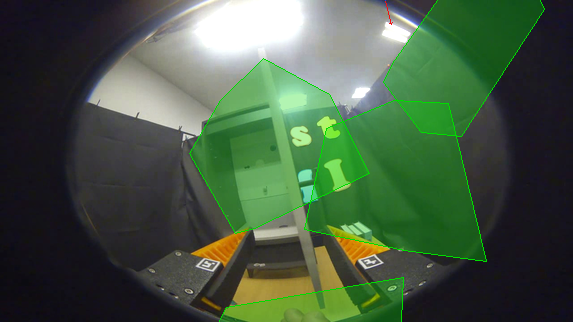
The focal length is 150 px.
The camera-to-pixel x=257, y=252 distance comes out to 0.670 m.
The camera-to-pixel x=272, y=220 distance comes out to 0.750 m.
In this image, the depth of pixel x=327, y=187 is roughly 1.176 m.
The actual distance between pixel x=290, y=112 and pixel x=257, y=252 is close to 1.358 m.
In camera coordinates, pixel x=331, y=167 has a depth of 1.221 m.
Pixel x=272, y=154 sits 0.822 m from the camera.
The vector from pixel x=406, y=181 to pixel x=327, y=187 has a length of 0.642 m.
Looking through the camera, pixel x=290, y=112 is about 1.355 m away.
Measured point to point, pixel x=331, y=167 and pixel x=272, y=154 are 0.606 m apart.
